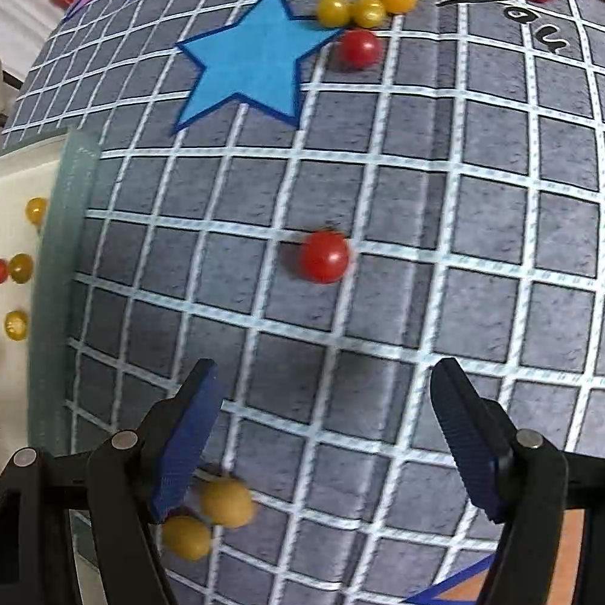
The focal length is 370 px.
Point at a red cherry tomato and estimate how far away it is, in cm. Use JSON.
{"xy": [326, 254], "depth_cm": 15.4}
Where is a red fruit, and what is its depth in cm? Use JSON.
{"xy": [359, 47], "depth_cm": 16.7}
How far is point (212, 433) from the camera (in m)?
0.168
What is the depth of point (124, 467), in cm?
6.3
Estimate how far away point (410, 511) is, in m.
0.140
